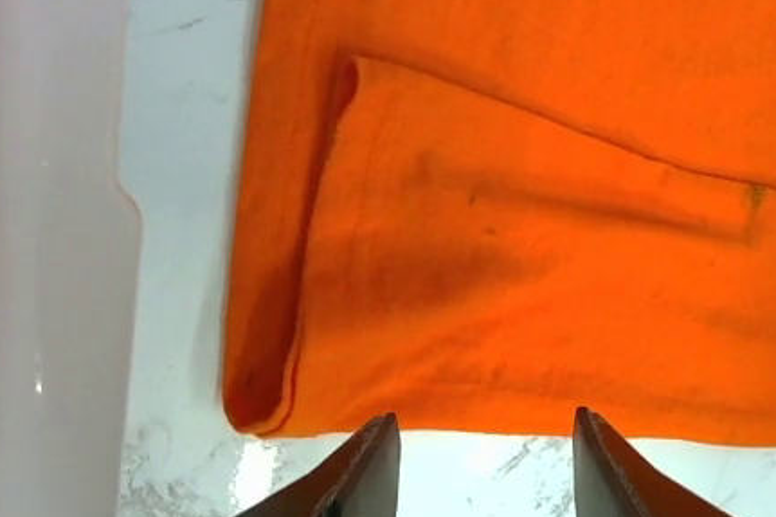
Horizontally, the orange cloth near (694, 172) is offset from the gripper to the right.
The remaining forward travel before the fingers are even with the orange cloth near (694, 172) is 150 mm.
